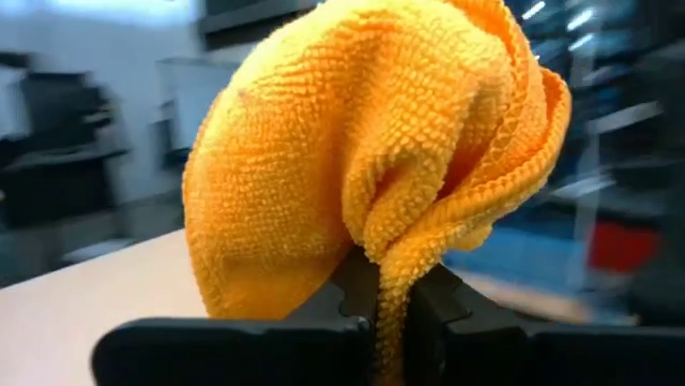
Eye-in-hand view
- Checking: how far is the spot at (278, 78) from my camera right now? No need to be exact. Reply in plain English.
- Its depth is about 9 cm.
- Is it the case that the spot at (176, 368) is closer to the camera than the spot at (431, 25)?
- yes
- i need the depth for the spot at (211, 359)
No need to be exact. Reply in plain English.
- Around 4 cm.
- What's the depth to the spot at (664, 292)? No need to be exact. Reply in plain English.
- Depth: 47 cm.
